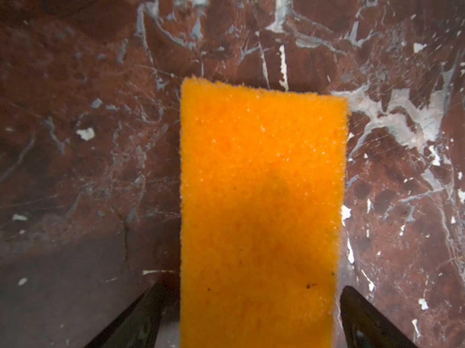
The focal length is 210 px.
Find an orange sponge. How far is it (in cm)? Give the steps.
Position in the image: (263, 190)
Edges: (181, 221), (342, 221)
Size in pixels = 342 − 181 = 161 px
Real size ≈ 6.7 cm
Distance from the camera = focal length × real size / size in pixels = 210 × 6.7 / 161 = 8.7 cm
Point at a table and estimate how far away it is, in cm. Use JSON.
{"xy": [434, 190], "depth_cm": 12.2}
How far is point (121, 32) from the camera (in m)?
0.086
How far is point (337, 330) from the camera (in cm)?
11.8
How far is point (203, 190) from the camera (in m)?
0.077
